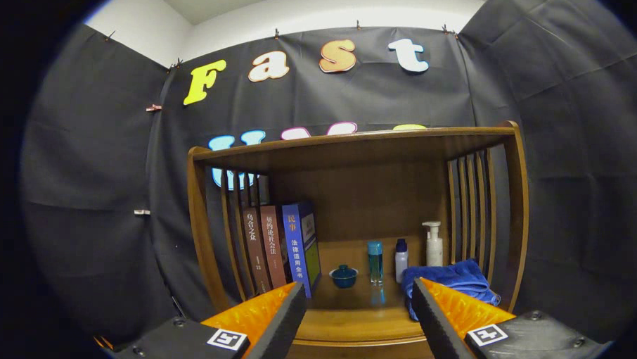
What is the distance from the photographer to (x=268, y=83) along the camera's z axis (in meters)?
1.15

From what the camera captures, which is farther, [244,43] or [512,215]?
[244,43]

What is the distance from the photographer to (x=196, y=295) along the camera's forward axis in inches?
41.76

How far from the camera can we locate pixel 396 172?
0.65m

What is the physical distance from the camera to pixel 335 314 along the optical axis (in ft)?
1.34

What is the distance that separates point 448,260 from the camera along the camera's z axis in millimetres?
571

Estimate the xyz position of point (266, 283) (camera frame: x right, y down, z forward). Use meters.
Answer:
(-0.136, 0.282, 0.495)

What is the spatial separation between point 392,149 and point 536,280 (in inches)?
37.60

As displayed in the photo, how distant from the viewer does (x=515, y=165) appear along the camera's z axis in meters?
0.27

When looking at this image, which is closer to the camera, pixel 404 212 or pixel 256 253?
pixel 256 253

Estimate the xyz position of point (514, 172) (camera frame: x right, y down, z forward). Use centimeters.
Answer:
(31.7, -1.8, 27.7)

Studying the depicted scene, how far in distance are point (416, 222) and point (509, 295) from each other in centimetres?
38.5

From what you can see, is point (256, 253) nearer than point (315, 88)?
Yes

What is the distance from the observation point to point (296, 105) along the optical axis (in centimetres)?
110.8

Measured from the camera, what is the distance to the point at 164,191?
3.628 ft

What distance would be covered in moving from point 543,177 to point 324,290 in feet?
3.10

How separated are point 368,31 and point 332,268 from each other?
1532 millimetres
